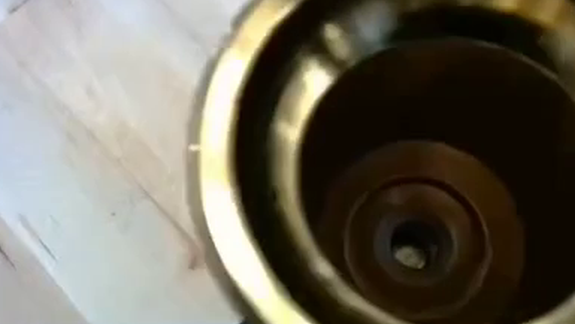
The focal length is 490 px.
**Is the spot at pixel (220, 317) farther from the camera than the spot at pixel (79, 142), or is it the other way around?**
the spot at pixel (79, 142)

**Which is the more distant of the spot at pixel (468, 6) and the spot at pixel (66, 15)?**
the spot at pixel (66, 15)

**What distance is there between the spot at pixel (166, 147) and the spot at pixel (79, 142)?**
1.5 inches

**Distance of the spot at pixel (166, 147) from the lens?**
8.2 inches

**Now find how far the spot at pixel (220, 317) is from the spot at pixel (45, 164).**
3.9 inches

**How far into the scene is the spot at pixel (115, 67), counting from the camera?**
8.8 inches

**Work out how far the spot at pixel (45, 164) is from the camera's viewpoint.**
8.4 inches

